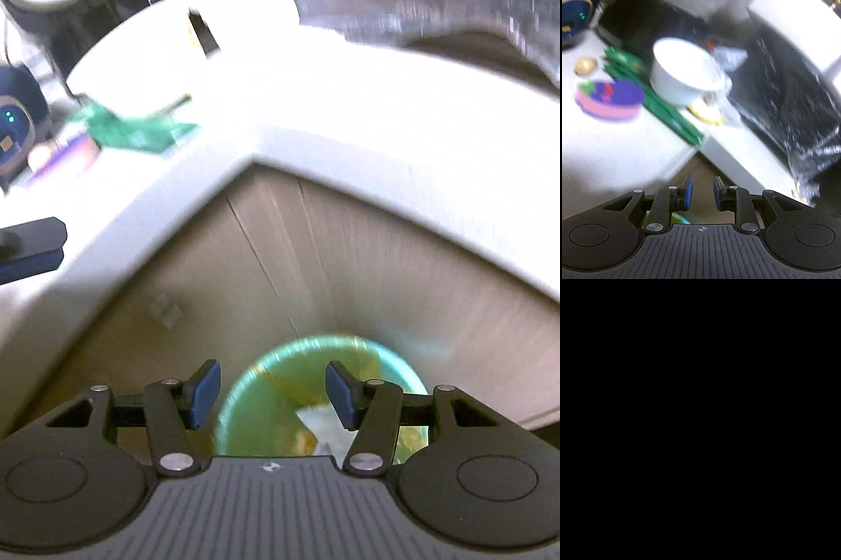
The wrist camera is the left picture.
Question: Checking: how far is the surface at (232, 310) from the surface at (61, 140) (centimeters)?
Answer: 41.6

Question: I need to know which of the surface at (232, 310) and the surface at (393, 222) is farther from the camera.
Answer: surface at (232, 310)

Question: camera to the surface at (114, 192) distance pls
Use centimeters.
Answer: 23.3

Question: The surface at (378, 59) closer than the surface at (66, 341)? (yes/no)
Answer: no

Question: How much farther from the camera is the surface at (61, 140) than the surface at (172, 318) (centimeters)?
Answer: 8.9

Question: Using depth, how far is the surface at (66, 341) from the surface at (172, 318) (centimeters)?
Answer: 12.2

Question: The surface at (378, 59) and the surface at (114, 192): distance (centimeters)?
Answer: 28.6

